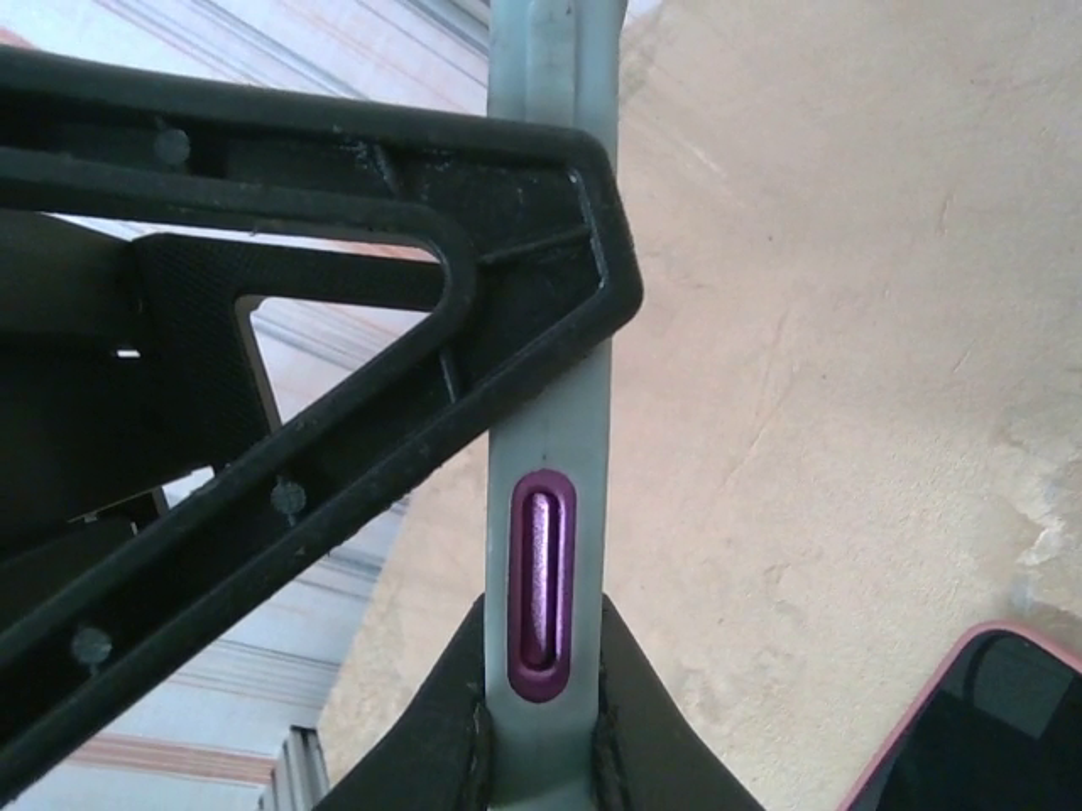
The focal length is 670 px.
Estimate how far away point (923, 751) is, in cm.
17.8
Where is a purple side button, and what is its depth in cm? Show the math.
Location: (543, 499)
Opposite edges: (536, 702), (544, 470)
Size in pixels = sqrt((544 - 536)**2 + (702 - 470)**2) = 232 px
Real size ~ 2.3 cm
Depth = focal length * real size / size in pixels = 670 * 2.3 / 232 = 6.6 cm
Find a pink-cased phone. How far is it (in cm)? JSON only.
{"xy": [857, 786], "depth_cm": 18.9}
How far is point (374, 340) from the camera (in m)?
0.65
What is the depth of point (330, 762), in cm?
54.9
